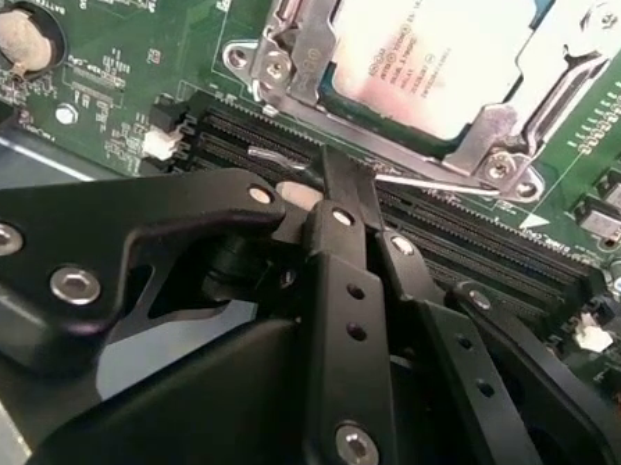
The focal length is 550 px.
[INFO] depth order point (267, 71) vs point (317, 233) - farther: Point (267, 71).
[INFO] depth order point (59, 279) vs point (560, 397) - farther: Point (560, 397).
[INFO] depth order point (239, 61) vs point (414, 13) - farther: Point (239, 61).
